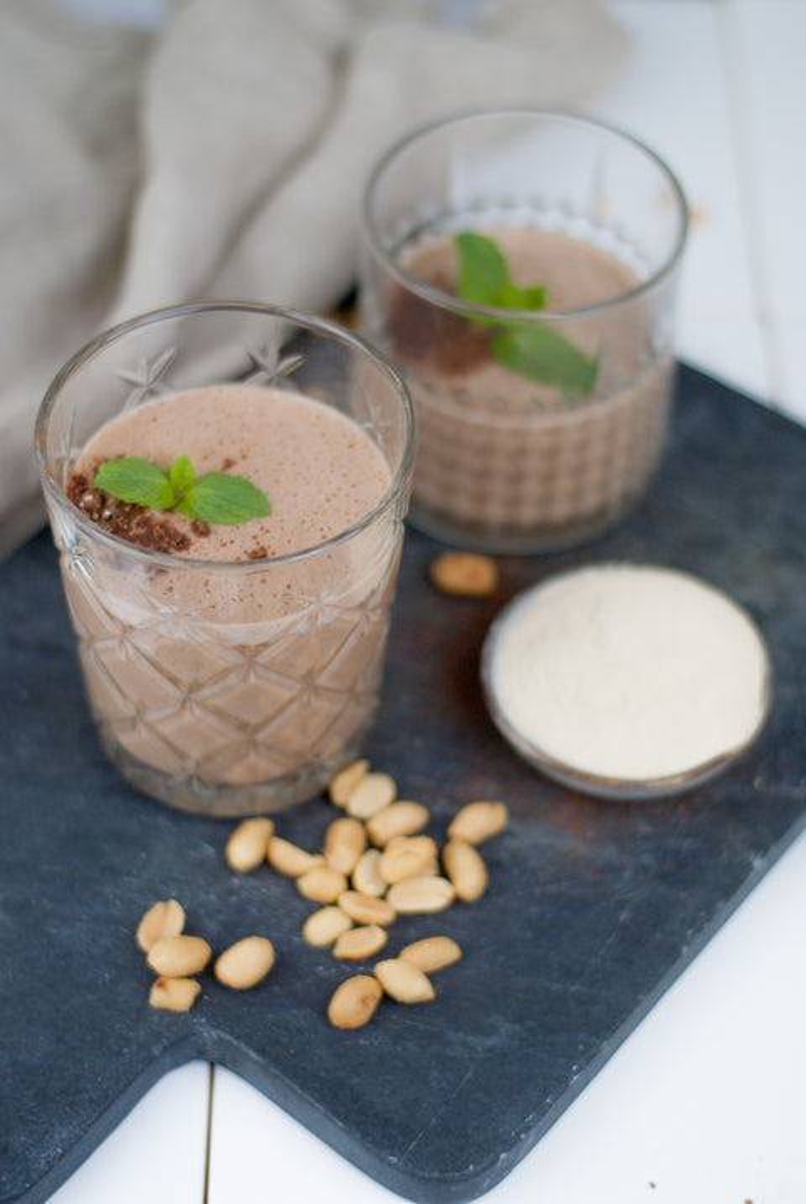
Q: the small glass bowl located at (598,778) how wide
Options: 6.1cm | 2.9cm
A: 6.1cm
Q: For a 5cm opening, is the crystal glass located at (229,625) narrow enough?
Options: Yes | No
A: No
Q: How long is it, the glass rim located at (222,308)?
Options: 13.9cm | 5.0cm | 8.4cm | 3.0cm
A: 8.4cm
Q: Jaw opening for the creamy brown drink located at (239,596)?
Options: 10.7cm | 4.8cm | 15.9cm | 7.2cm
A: 7.2cm
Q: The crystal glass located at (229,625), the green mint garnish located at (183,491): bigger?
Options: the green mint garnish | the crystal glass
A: the crystal glass
